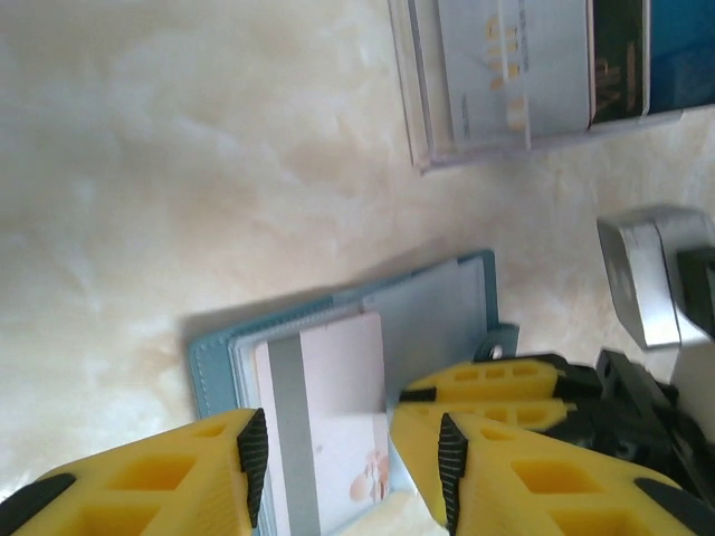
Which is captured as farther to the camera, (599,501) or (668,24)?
(668,24)

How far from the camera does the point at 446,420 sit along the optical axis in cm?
8.8

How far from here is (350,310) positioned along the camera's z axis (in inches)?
6.80

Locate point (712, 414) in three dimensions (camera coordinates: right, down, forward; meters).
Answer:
(0.119, 0.047, 0.143)

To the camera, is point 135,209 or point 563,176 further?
point 563,176

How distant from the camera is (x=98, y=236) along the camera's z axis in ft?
0.414

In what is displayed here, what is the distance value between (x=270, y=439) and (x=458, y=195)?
0.139 m

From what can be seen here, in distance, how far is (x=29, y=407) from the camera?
0.121m

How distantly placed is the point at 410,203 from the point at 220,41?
99 millimetres

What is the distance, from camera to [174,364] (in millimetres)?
143

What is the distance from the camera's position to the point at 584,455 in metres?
0.070

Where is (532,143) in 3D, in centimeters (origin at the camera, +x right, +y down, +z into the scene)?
(7.2, -5.1, 17.3)

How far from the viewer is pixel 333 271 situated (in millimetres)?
176

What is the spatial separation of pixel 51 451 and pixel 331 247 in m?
0.111

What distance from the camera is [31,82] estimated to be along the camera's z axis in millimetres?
113

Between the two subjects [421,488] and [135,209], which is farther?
[421,488]
